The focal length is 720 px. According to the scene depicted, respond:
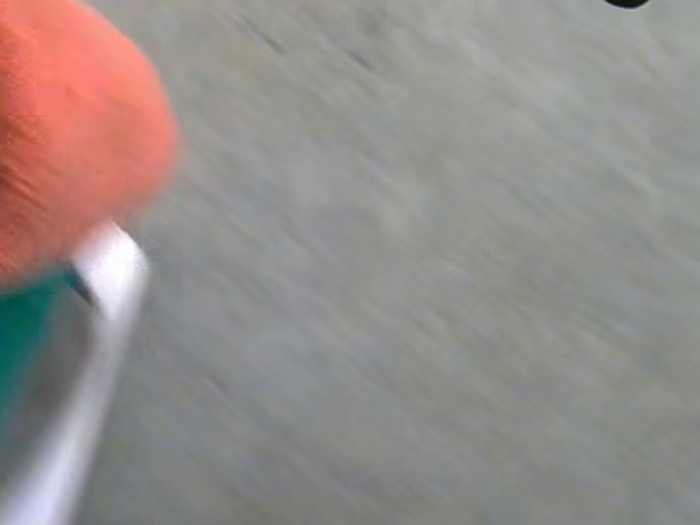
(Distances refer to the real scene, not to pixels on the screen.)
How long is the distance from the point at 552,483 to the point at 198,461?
1.257 ft

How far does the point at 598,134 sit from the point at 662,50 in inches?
3.53

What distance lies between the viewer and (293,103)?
0.62 m

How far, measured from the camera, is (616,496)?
2.722 ft

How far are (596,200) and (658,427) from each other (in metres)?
0.28

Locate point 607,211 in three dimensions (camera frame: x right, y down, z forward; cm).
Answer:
(24.2, -4.9, 69.9)

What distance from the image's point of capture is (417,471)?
0.78m

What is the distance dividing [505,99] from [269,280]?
0.883ft

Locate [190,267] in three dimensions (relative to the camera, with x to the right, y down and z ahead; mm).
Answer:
(-147, 5, 659)

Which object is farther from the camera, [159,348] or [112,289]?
[159,348]

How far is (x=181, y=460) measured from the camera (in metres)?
0.73

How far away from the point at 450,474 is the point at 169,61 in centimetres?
51.1

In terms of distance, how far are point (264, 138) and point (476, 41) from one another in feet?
0.66

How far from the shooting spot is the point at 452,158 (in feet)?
2.16

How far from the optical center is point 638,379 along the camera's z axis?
30.54 inches

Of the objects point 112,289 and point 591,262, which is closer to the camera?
point 112,289

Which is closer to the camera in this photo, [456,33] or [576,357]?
[456,33]

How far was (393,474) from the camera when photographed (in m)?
0.78

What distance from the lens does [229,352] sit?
69.6 cm

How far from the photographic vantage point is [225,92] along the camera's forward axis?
1.988 ft

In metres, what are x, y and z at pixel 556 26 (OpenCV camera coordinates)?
(0.178, -0.205, 0.627)
